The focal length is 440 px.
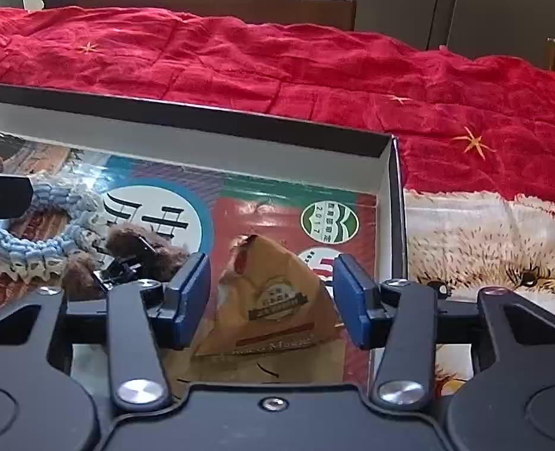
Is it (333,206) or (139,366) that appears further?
(333,206)

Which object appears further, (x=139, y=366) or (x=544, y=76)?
(x=544, y=76)

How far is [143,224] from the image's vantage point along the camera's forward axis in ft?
0.723

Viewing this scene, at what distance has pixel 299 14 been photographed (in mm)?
478

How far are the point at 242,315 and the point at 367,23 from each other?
118.8cm

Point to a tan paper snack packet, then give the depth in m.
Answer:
(270, 305), 0.157 m

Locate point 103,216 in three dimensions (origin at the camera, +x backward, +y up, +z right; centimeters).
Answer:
(-21.2, 0.3, -8.7)

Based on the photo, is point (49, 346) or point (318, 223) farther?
point (318, 223)

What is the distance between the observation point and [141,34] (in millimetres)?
385

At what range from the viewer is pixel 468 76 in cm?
36.4

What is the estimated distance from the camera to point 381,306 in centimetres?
10.3

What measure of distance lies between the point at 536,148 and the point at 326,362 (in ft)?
0.765

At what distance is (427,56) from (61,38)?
1.217 feet

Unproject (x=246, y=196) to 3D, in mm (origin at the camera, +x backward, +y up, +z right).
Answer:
(-237, 15, -17)

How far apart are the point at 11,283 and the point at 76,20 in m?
0.366

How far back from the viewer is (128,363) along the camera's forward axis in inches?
2.63

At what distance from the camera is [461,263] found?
21.7 centimetres

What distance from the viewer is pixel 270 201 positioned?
236mm
